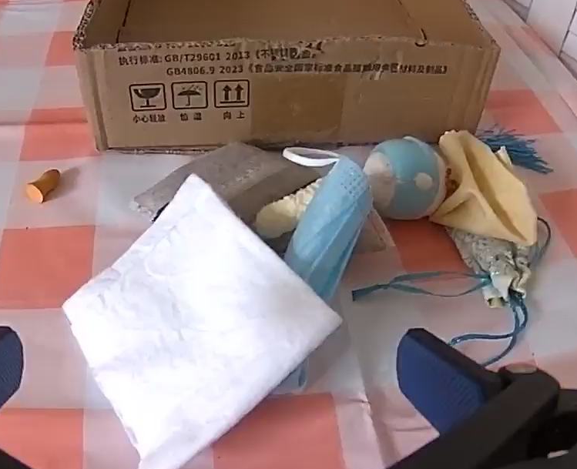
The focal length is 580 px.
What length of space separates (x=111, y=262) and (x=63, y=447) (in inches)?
4.15

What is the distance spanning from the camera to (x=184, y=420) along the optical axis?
0.694 ft

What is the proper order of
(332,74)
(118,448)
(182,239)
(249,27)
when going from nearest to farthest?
(118,448) → (182,239) → (332,74) → (249,27)

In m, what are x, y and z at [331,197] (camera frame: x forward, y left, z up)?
(0.233, -0.018, 0.015)

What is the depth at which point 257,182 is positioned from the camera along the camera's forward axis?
309 mm

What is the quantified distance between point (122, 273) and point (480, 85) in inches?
9.48

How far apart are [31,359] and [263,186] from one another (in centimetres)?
15.0

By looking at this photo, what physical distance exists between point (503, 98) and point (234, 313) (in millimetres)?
314

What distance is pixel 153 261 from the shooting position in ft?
0.864

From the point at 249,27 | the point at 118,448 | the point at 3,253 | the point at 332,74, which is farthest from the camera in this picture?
the point at 249,27

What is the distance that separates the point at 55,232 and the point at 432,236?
0.216 m

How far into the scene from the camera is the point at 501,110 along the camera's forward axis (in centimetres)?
41.6

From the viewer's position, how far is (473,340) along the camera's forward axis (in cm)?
28.2

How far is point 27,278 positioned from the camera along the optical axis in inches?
11.12

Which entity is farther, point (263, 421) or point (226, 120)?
point (226, 120)

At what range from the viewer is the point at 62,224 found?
1.014ft

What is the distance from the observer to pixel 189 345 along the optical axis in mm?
230

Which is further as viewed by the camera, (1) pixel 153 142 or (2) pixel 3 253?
(1) pixel 153 142

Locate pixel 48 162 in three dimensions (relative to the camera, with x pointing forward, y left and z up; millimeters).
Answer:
(339, 151, 45)

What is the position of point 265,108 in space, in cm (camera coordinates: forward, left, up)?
(33.6, 1.3, 7.4)

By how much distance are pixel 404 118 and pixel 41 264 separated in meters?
0.234

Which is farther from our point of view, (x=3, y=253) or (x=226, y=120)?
(x=226, y=120)

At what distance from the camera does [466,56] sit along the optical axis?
0.322 metres
